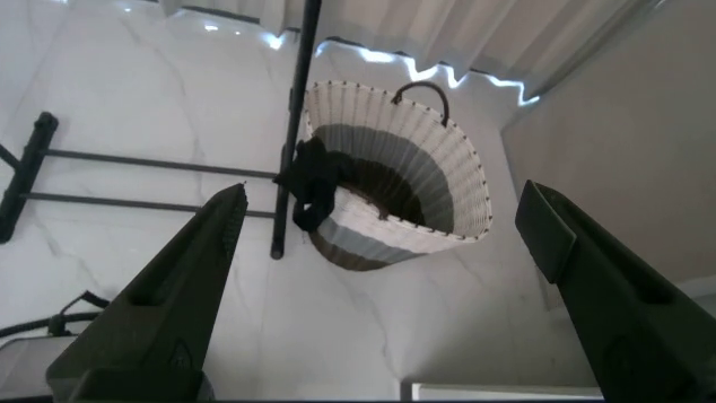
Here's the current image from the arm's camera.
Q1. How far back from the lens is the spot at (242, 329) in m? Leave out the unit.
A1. 1.011

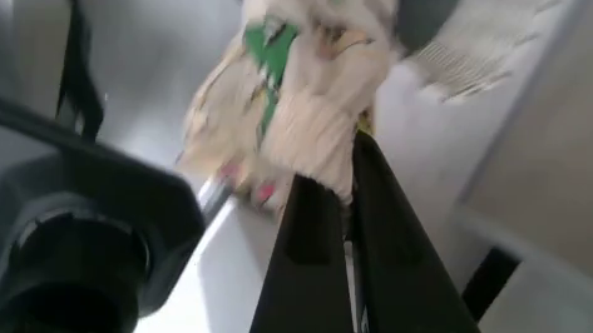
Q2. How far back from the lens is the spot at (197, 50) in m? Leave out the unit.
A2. 0.744

